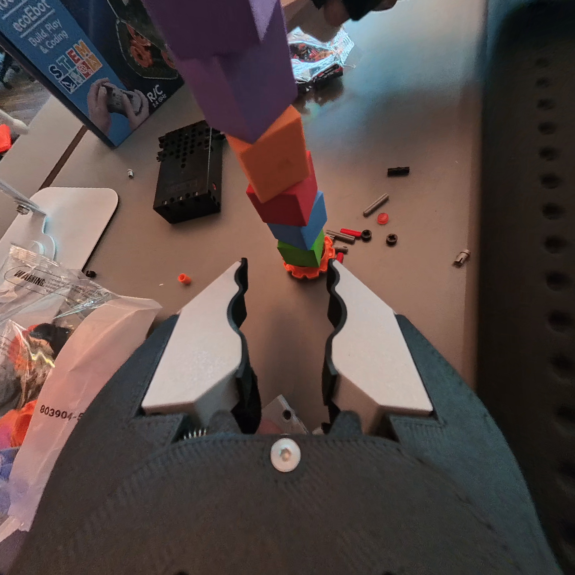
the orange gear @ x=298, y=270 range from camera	18 centimeters
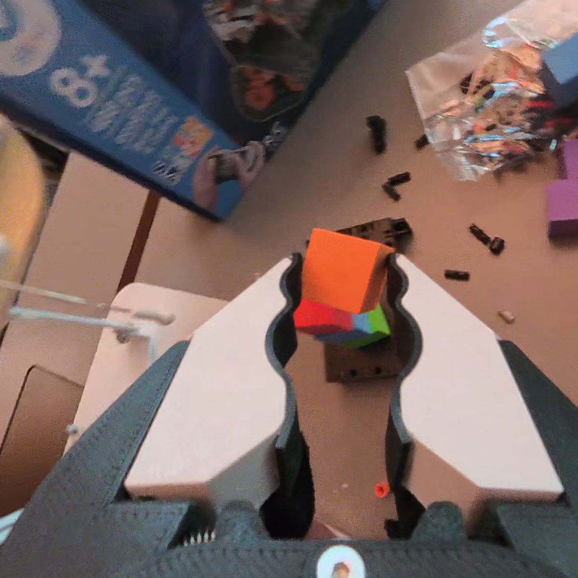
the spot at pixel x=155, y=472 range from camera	7 centimeters
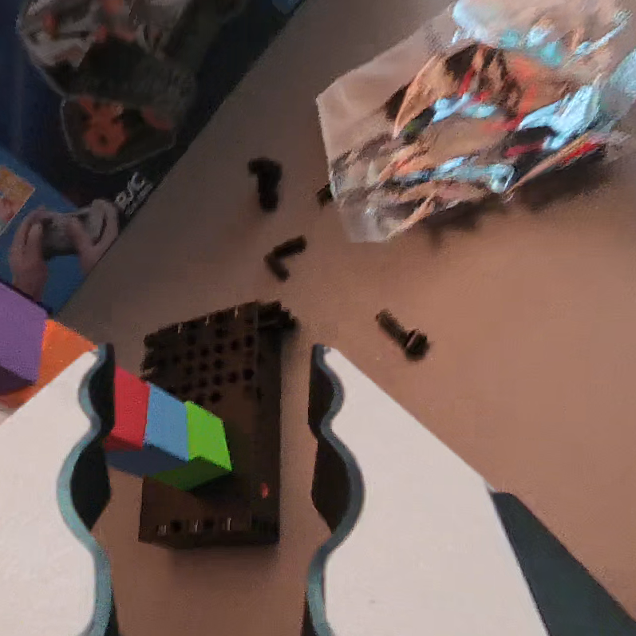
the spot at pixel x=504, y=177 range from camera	28 centimeters
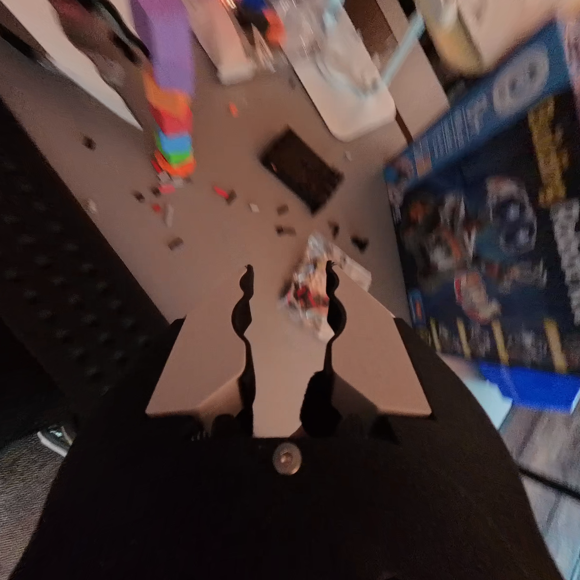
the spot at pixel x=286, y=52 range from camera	34 centimeters
